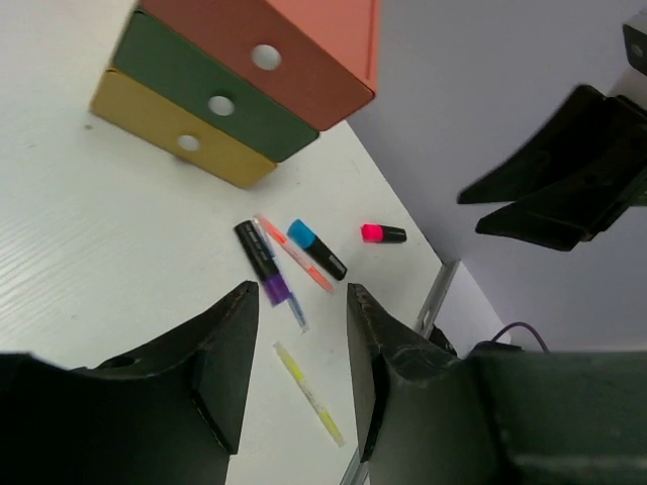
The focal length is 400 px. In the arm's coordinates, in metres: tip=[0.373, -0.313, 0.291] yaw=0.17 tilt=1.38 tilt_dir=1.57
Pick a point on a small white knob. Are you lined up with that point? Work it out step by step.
Small white knob: pixel (266, 56)
Spot straight below the gripper: (97, 366)
Error right in the image: about 0.026 m
Error up in the image: about 0.223 m
Image right, in the arm's axes = (cos(yaw), sin(yaw)) = (cos(0.17), sin(0.17)) = (0.986, 0.169)
Image up, in the arm's axes = (-sin(yaw), cos(yaw)) = (-0.169, 0.986)
Move = error right * image right + error up * image up = 0.026 * (0.986, 0.169) + 0.223 * (-0.169, 0.986) = (-0.012, 0.224) m
New position = tip + move = (0.373, -0.313) + (-0.012, 0.224) = (0.361, -0.089) m
Length of the move = sqrt((-0.012)^2 + 0.224^2) = 0.224 m
Lined up (within 0.02 m)? 0.224 >= 0.02, so no
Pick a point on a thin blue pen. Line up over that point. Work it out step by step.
Thin blue pen: pixel (293, 302)
Spot straight below the gripper: (97, 366)
Error right in the image: about 0.205 m
Error up in the image: about 0.098 m
Image right, in the arm's axes = (cos(yaw), sin(yaw)) = (cos(0.17), sin(0.17)) = (0.986, 0.169)
Image up, in the arm's axes = (-sin(yaw), cos(yaw)) = (-0.169, 0.986)
Move = error right * image right + error up * image up = 0.205 * (0.986, 0.169) + 0.098 * (-0.169, 0.986) = (0.186, 0.131) m
New position = tip + move = (0.373, -0.313) + (0.186, 0.131) = (0.559, -0.182) m
Length of the move = sqrt(0.186^2 + 0.131^2) = 0.228 m
Lined up already (within 0.02 m)? 0.228 >= 0.02, so no
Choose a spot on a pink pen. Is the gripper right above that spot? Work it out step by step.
Pink pen: pixel (270, 229)
Spot straight below the gripper: (97, 366)
Error right in the image: about 0.162 m
Error up in the image: about 0.184 m
Image right, in the arm's axes = (cos(yaw), sin(yaw)) = (cos(0.17), sin(0.17)) = (0.986, 0.169)
Image up, in the arm's axes = (-sin(yaw), cos(yaw)) = (-0.169, 0.986)
Move = error right * image right + error up * image up = 0.162 * (0.986, 0.169) + 0.184 * (-0.169, 0.986) = (0.129, 0.209) m
New position = tip + move = (0.373, -0.313) + (0.129, 0.209) = (0.502, -0.104) m
Length of the move = sqrt(0.129^2 + 0.209^2) = 0.246 m
Lined up (within 0.02 m)? 0.246 >= 0.02, so no
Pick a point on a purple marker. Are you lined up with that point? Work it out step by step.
Purple marker: pixel (259, 257)
Spot straight below the gripper: (97, 366)
Error right in the image: about 0.143 m
Error up in the image: about 0.138 m
Image right, in the arm's axes = (cos(yaw), sin(yaw)) = (cos(0.17), sin(0.17)) = (0.986, 0.169)
Image up, in the arm's axes = (-sin(yaw), cos(yaw)) = (-0.169, 0.986)
Move = error right * image right + error up * image up = 0.143 * (0.986, 0.169) + 0.138 * (-0.169, 0.986) = (0.118, 0.160) m
New position = tip + move = (0.373, -0.313) + (0.118, 0.160) = (0.491, -0.153) m
Length of the move = sqrt(0.118^2 + 0.160^2) = 0.199 m
Lined up (within 0.02 m)? 0.199 >= 0.02, so no
